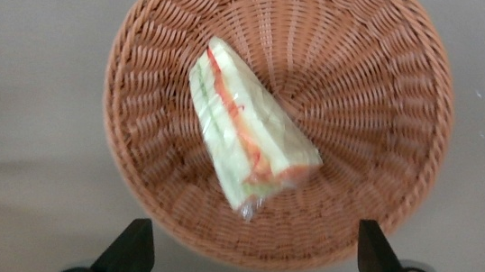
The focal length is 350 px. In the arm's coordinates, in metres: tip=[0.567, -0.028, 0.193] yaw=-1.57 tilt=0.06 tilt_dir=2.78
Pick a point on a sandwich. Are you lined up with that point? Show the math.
Sandwich: pixel (250, 131)
Where the gripper would land: (267, 172)
Error right in the picture ~ -0.013 m
Error up in the picture ~ 0.021 m
Picture right, in the arm's axes = (cos(yaw), sin(yaw)) = (cos(-1.57), sin(-1.57)) = (0.001, -1.000)
Picture up, in the arm's axes = (-sin(yaw), cos(yaw)) = (1.000, 0.001)
Move = error right * picture right + error up * picture up = -0.013 * (0.001, -1.000) + 0.021 * (1.000, 0.001) = (0.021, 0.013) m
New position = tip + move = (0.567, -0.028) + (0.021, 0.013) = (0.588, -0.015) m
Distance to move = sqrt(0.021**2 + 0.013**2) = 0.025 m
Lined up (within 0.02 m)? 0.025 >= 0.02, so no
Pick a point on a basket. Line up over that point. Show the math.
Basket: pixel (354, 71)
Where the gripper would land: (267, 172)
Error right in the picture ~ 0.074 m
Error up in the picture ~ 0.052 m
Picture right, in the arm's axes = (cos(yaw), sin(yaw)) = (cos(-1.57), sin(-1.57)) = (0.001, -1.000)
Picture up, in the arm's axes = (-sin(yaw), cos(yaw)) = (1.000, 0.001)
Move = error right * picture right + error up * picture up = 0.074 * (0.001, -1.000) + 0.052 * (1.000, 0.001) = (0.052, -0.074) m
New position = tip + move = (0.567, -0.028) + (0.052, -0.074) = (0.619, -0.102) m
Distance to move = sqrt(0.052**2 + (-0.074)**2) = 0.090 m
Lined up to begin with (within 0.02 m)? 0.090 >= 0.02, so no
